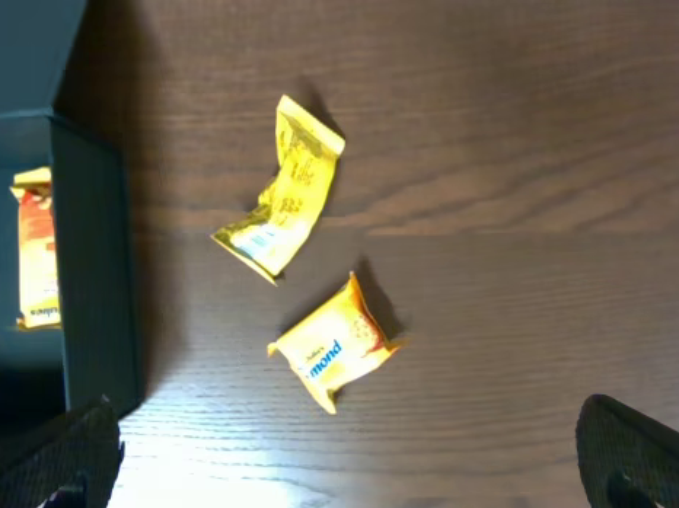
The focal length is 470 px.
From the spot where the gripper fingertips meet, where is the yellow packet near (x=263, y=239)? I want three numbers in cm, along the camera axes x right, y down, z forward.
(-4.8, -4.7, 19.9)
